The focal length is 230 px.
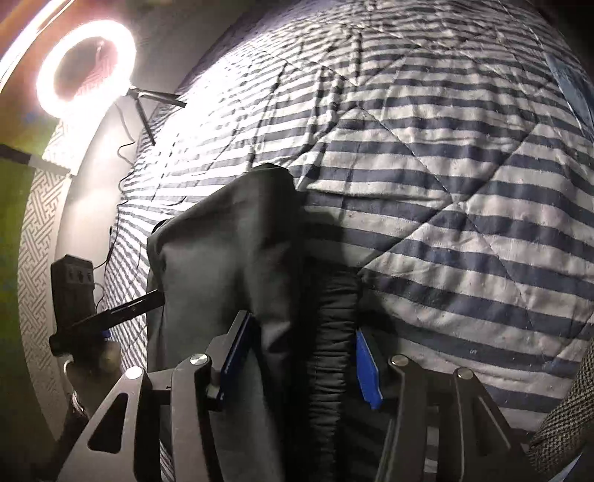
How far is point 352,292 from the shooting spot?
114 mm

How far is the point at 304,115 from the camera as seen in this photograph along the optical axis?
17.5 cm

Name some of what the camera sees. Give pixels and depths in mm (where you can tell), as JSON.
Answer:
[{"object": "black gathered elastic waistband", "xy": [334, 333], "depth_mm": 108}, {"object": "folded cloth", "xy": [230, 244], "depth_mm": 129}, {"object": "glowing white ring light", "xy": [85, 66]}]

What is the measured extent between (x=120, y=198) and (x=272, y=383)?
32.30 inches

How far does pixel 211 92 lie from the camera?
345mm

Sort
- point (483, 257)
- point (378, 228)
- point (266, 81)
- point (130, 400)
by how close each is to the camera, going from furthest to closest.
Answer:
point (266, 81) → point (378, 228) → point (483, 257) → point (130, 400)

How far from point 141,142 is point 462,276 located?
2.880 ft

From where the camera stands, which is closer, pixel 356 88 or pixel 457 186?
pixel 457 186

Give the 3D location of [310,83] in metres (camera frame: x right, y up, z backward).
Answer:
(0.013, 0.170, -0.181)

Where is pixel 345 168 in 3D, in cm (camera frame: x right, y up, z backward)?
(3.2, 5.6, -14.1)

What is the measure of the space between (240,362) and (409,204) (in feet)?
0.38

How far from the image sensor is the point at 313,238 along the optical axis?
0.473 ft

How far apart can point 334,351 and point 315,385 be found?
0.02 meters

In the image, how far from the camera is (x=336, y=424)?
9.4 cm

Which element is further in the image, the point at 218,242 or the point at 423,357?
the point at 218,242

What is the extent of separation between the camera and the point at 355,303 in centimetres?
11.2

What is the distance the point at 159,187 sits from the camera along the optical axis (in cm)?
35.7

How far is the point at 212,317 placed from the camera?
0.12 metres
